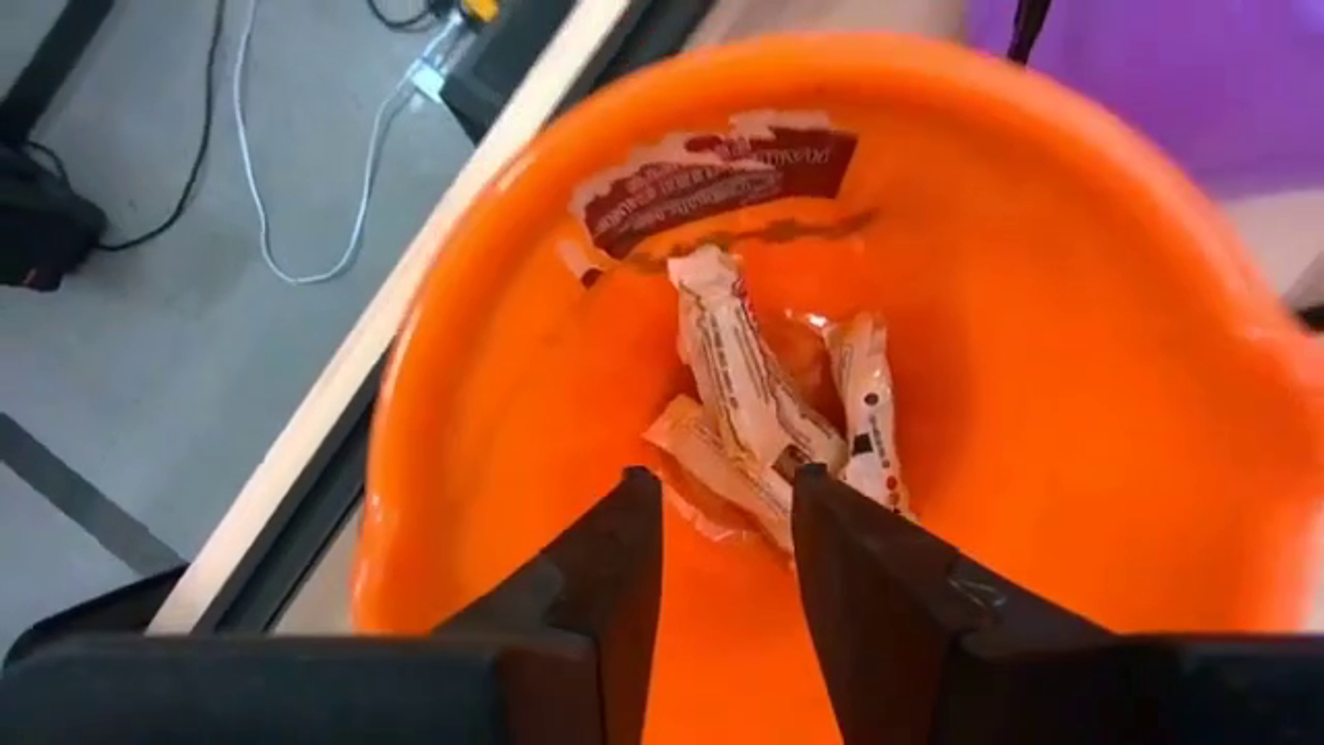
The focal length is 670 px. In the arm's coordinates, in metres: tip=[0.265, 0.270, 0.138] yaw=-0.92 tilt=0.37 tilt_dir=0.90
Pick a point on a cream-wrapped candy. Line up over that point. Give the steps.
Cream-wrapped candy: at (741, 483)
Spot straight below the gripper: (733, 439)
Error right in the image ≈ 0.003 m
Error up in the image ≈ -0.015 m
Image right, in the arm's axes = (cos(yaw), sin(yaw)) = (cos(-0.92), sin(-0.92)) = (0.606, -0.796)
Image up, in the arm's axes = (-sin(yaw), cos(yaw)) = (0.796, 0.606)
Move = error right · image right + error up · image up = 0.003 · (0.606, -0.796) + (-0.015) · (0.796, 0.606) = (-0.010, -0.011) m
New position = tip + move = (0.265, 0.270) + (-0.010, -0.011) = (0.255, 0.259) m
Distance to move = √((-0.010)² + (-0.011)²) = 0.015 m
Lined up to begin with (within 0.02 m)? 0.015 < 0.02, so yes
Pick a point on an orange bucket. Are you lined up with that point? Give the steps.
Orange bucket: at (925, 193)
Spot straight below the gripper: (733, 439)
Error right in the image ≈ 0.044 m
Error up in the image ≈ 0.062 m
Image right, in the arm's axes = (cos(yaw), sin(yaw)) = (cos(-0.92), sin(-0.92)) = (0.606, -0.796)
Image up, in the arm's axes = (-sin(yaw), cos(yaw)) = (0.796, 0.606)
Move = error right · image right + error up · image up = 0.044 · (0.606, -0.796) + 0.062 · (0.796, 0.606) = (0.076, 0.003) m
New position = tip + move = (0.265, 0.270) + (0.076, 0.003) = (0.341, 0.273) m
Distance to move = √(0.076² + 0.003²) = 0.076 m
Lined up (within 0.02 m)? 0.076 ≥ 0.02, so no
